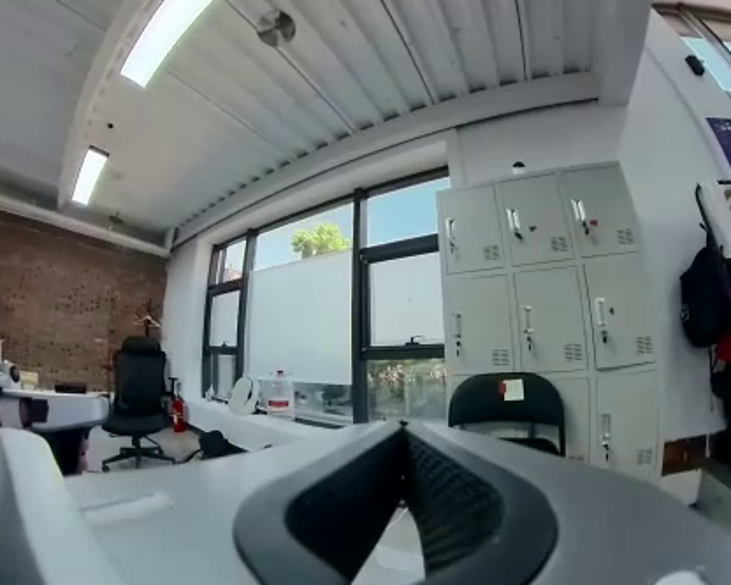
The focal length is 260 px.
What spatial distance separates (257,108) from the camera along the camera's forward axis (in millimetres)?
1833

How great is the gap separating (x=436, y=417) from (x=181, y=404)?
125.52 inches

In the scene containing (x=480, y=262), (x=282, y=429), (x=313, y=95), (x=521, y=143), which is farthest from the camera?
(x=282, y=429)

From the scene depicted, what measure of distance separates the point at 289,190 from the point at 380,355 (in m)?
1.869

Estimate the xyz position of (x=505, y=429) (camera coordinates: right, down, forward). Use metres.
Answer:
(0.536, 0.548, 0.880)

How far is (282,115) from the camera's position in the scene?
1.927 m

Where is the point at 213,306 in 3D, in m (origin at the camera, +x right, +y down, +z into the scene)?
(-2.137, 0.193, 3.551)

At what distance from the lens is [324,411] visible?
222.4 cm

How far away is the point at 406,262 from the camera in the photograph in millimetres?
2094

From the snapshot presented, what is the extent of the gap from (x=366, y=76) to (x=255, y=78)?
79.0 cm

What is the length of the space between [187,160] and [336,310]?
86.34 inches

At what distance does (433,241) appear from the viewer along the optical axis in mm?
1951

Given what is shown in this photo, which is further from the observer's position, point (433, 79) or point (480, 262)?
point (433, 79)

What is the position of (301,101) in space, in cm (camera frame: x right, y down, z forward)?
(-53.4, -146.3, 179.2)

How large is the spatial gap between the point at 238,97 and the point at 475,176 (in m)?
1.876

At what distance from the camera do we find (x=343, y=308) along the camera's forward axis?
231.8cm

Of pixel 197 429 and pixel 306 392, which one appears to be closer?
pixel 306 392

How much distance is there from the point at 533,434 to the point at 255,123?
9.193 feet

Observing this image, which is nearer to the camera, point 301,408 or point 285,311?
point 301,408

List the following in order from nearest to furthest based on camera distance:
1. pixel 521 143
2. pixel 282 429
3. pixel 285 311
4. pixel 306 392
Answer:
pixel 521 143, pixel 282 429, pixel 306 392, pixel 285 311

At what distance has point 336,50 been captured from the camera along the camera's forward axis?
1.378 m

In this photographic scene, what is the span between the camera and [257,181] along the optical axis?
2789mm

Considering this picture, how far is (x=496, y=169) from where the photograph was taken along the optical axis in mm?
1548
